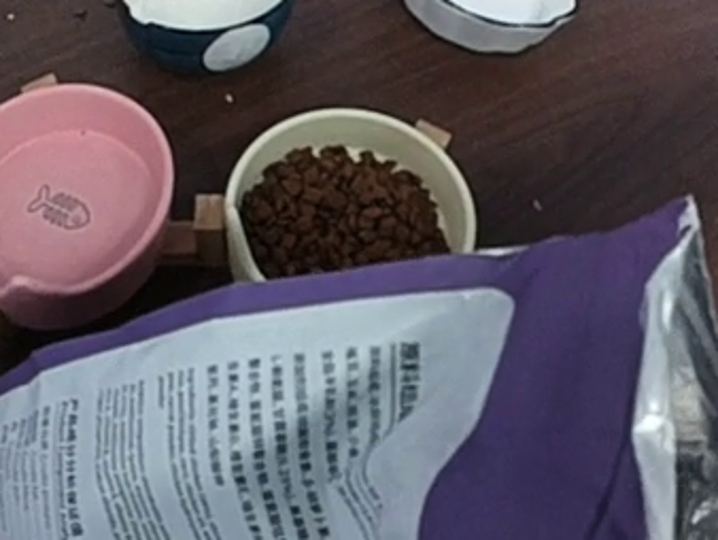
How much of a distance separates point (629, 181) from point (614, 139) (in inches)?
1.42

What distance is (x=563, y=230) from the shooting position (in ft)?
1.438

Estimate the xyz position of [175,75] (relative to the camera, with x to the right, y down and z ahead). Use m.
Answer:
(-0.120, -0.126, 0.445)

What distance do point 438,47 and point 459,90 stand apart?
4.1 cm

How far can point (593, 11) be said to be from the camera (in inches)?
21.44

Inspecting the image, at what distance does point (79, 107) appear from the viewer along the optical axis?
372mm

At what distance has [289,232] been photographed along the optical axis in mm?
363

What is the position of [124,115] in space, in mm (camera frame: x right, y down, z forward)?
(-127, -84, 369)

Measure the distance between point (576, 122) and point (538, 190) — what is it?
0.074 m

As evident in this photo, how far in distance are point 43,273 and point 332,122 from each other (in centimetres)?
17.1

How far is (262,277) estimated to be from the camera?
12.89 inches

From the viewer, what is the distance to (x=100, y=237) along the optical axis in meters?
0.359

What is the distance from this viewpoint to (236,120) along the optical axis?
0.435 metres

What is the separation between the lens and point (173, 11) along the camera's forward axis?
17.82 inches

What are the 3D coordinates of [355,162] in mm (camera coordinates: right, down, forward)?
(-2, -60, 399)

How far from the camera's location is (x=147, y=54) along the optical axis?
412mm
